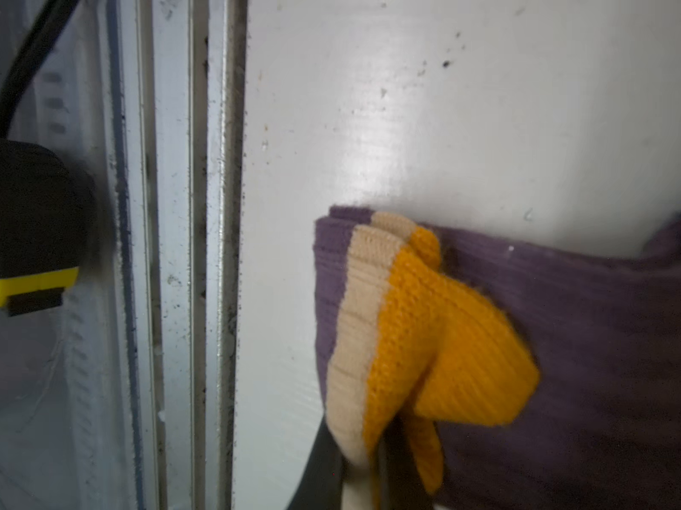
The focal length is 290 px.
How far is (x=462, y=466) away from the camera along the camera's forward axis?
0.087m

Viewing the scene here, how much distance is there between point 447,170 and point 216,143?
87mm

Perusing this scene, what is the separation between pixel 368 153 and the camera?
0.297 feet

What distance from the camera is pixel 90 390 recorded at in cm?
18.7

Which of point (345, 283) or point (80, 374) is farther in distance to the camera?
point (80, 374)

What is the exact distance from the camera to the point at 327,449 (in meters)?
0.072

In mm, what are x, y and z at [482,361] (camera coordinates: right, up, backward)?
(36, -25, -71)

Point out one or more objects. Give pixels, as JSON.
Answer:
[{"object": "purple sock", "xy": [603, 336]}]

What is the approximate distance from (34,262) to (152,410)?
0.293 feet

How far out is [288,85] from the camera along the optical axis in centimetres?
9.9

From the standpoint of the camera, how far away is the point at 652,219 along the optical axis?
2.46 inches

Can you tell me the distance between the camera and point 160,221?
5.34 inches

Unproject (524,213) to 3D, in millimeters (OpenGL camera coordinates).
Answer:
(50, 11, -74)

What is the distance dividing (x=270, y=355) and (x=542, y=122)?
12.2 centimetres

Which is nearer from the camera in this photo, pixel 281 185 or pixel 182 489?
pixel 281 185

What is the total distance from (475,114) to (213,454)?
0.181 metres

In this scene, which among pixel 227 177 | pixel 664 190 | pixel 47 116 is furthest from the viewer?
pixel 47 116

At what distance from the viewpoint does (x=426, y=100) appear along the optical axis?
0.080 metres
